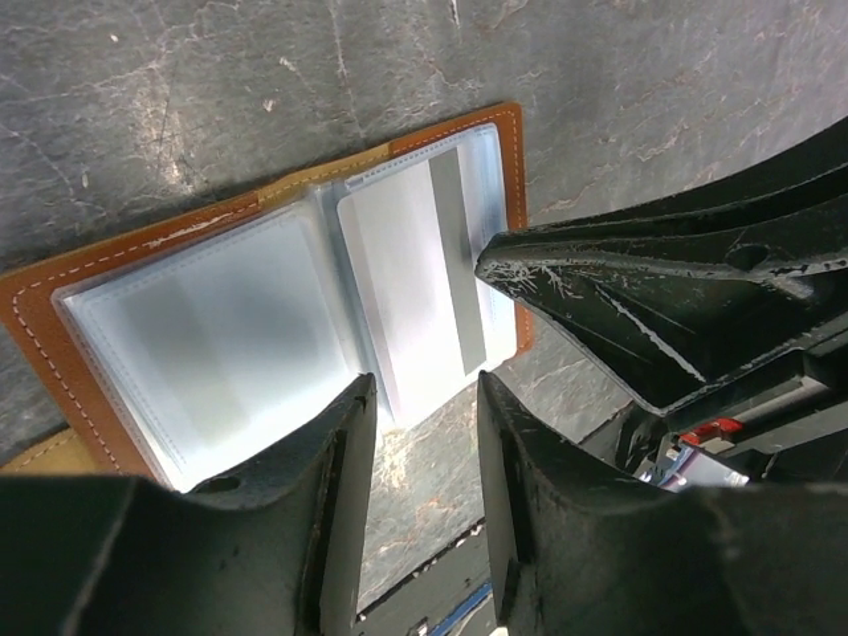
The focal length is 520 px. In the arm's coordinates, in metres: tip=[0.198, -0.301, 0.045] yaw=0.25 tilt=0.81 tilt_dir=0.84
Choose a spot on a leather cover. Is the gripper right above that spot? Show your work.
Leather cover: at (28, 312)
Going straight down, the gripper lands at: (371, 354)
Error right in the picture ≈ -0.080 m
Error up in the picture ≈ 0.039 m
Picture right, in the arm's axes = (cos(yaw), sin(yaw)) = (cos(0.25), sin(0.25)) = (0.969, 0.247)
Picture up, in the arm's axes = (-sin(yaw), cos(yaw)) = (-0.247, 0.969)
Move = error right * picture right + error up * picture up = -0.080 * (0.969, 0.247) + 0.039 * (-0.247, 0.969) = (-0.087, 0.018) m
New position = tip + move = (0.198, -0.301) + (-0.087, 0.018) = (0.111, -0.283) m
Length of the move = sqrt((-0.087)^2 + 0.018^2) = 0.089 m
Lined up (within 0.02 m)? 0.089 >= 0.02, so no
